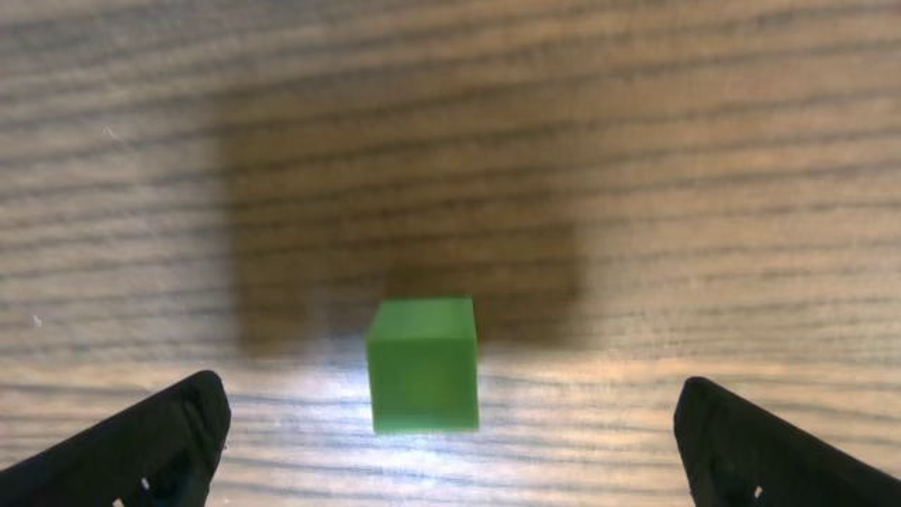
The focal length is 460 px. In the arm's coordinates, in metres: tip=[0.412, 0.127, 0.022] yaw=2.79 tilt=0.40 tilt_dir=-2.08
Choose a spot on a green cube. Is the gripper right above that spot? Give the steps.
Green cube: pixel (424, 365)
Spot straight below the gripper: (453, 394)
Gap right in the image ~ -0.006 m
Gap up in the image ~ 0.006 m
Image right, in the arm's axes = (cos(yaw), sin(yaw)) = (cos(2.79), sin(2.79)) = (-0.939, 0.344)
Image up, in the arm's axes = (-sin(yaw), cos(yaw)) = (-0.344, -0.939)
Move = gap right * image right + gap up * image up = -0.006 * (-0.939, 0.344) + 0.006 * (-0.344, -0.939) = (0.004, -0.008) m
New position = tip + move = (0.412, 0.127) + (0.004, -0.008) = (0.416, 0.119) m
Distance to move = sqrt(0.004**2 + (-0.008)**2) = 0.009 m
Lined up (within 0.02 m)? 0.009 < 0.02, so yes
